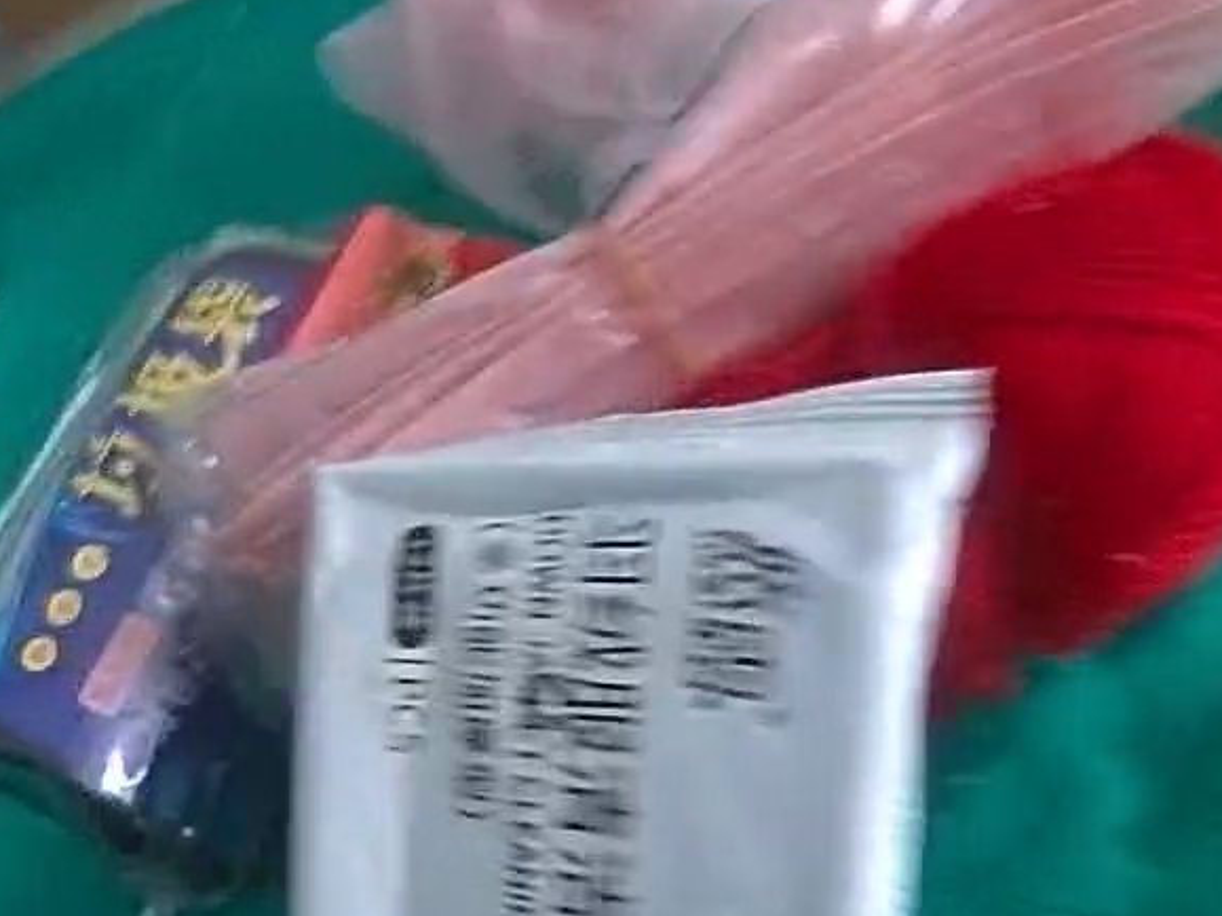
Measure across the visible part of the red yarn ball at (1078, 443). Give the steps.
Physical span: about 5.6 cm
Edges: (934, 226), (1177, 591)
Span in pixels = sqrt((1177 - 934)^2 + (591 - 226)^2) = 438 px
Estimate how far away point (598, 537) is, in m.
0.14
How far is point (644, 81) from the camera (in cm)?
26.7
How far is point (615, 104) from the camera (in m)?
0.27
